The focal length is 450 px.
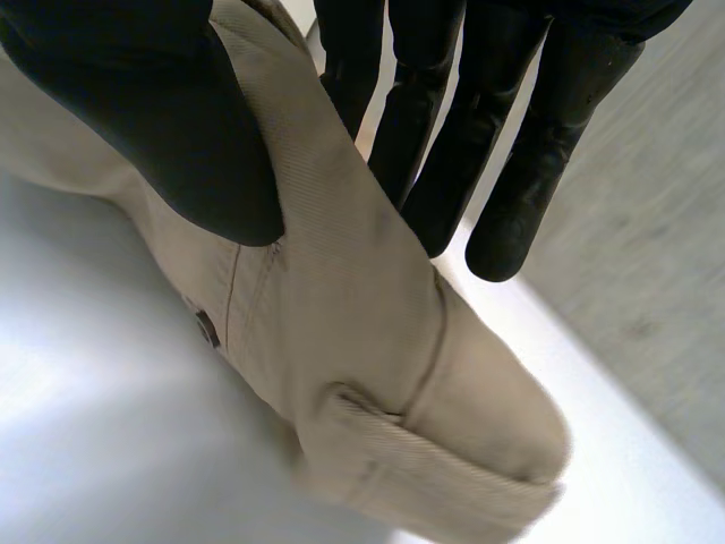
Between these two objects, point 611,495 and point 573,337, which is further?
point 573,337

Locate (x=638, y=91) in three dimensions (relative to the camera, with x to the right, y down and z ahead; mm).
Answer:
(349, -221, 551)

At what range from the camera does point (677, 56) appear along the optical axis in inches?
20.64

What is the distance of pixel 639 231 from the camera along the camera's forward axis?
22.00 inches

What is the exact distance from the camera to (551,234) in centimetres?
62.6

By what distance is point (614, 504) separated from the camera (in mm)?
422

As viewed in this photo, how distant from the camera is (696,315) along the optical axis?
52.6 cm

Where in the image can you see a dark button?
(207, 330)

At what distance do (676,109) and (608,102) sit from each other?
2.98 inches

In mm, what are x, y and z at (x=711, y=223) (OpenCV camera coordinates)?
(411, -52, 513)

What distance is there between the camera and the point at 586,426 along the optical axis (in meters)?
0.483

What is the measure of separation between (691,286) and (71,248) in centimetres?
64.4

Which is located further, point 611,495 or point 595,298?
point 595,298

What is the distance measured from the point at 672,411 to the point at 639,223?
0.773ft

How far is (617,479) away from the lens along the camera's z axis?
0.450 metres

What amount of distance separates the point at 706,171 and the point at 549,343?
26.8 centimetres

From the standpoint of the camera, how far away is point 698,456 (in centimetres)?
53.1
